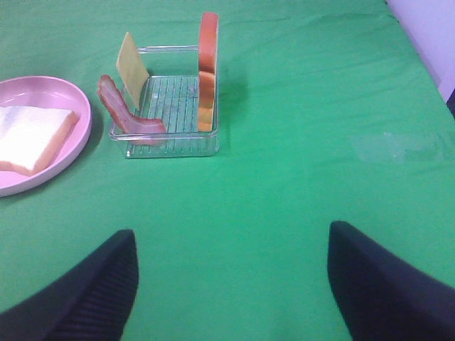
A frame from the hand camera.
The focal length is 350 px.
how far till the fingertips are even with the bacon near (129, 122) 36 cm in the pointing direction.
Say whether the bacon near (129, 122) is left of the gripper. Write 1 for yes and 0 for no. 1
